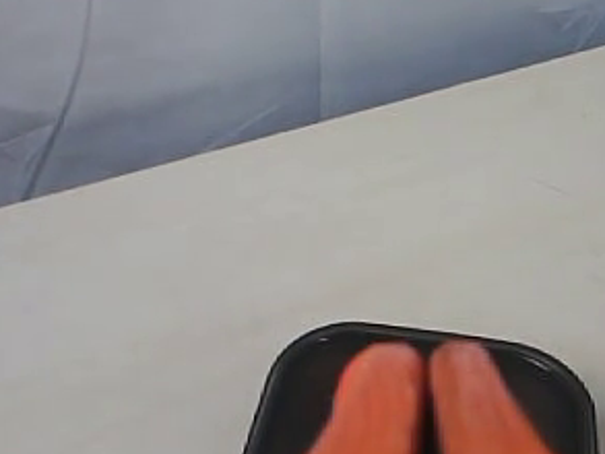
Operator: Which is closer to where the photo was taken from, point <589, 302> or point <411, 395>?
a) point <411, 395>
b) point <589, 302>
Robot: a)
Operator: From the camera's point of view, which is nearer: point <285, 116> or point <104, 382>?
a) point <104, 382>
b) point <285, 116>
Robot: a)
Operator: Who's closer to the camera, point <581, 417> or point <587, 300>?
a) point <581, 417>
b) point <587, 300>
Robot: a)
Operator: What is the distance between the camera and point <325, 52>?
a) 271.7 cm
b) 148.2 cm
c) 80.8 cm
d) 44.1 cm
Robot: c)
